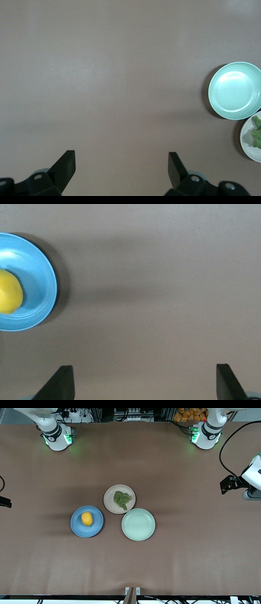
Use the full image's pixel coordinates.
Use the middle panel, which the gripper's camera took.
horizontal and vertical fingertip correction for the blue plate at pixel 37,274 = left by 0.234 m, then up by 0.033 m
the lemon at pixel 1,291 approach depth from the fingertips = 0.273 m
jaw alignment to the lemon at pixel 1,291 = left by 0.274 m, then up by 0.007 m
